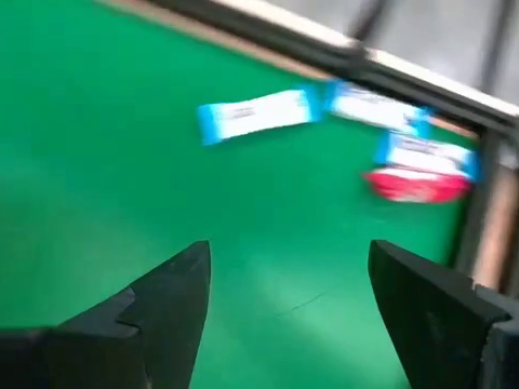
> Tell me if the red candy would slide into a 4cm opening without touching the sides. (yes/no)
Yes.
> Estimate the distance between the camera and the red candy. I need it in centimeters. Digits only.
31.1
